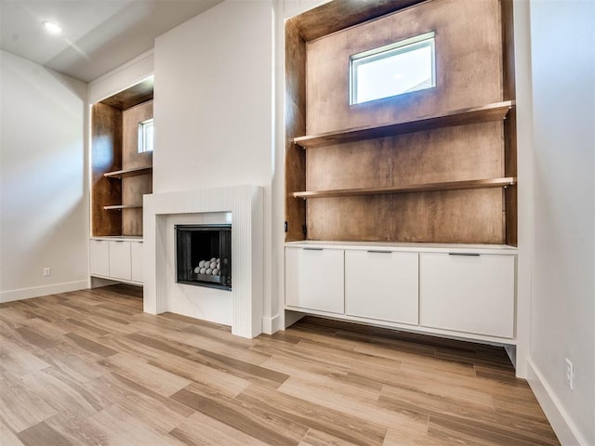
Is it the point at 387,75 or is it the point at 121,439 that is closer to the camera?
the point at 121,439

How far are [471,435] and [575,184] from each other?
3.98 feet

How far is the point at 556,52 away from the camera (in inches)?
51.8

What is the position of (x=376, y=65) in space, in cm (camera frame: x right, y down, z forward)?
(81, -161, 274)

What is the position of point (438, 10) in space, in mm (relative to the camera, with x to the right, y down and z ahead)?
(1258, -1897, 2396)

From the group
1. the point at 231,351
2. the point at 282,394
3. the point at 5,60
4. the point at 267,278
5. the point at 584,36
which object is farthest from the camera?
the point at 5,60

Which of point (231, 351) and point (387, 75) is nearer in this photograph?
point (231, 351)

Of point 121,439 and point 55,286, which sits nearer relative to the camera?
point 121,439

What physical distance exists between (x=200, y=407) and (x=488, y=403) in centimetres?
157

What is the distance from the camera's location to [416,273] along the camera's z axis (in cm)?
201

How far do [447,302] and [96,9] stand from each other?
4.35m

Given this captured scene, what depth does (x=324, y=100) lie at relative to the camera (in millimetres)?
2879

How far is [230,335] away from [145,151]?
11.3 feet

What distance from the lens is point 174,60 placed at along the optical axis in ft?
10.3

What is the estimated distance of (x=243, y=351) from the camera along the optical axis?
6.86 ft

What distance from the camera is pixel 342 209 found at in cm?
278

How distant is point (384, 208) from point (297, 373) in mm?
1634

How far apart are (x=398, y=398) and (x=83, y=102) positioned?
5655mm

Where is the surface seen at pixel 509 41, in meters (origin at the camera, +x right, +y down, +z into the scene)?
(1.52, -1.30, 1.92)

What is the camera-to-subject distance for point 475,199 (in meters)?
2.25

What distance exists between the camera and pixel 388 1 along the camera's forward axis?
2436 mm

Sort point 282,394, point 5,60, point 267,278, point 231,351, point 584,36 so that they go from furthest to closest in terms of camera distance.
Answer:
point 5,60, point 267,278, point 231,351, point 282,394, point 584,36

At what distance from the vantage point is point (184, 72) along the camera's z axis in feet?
9.96
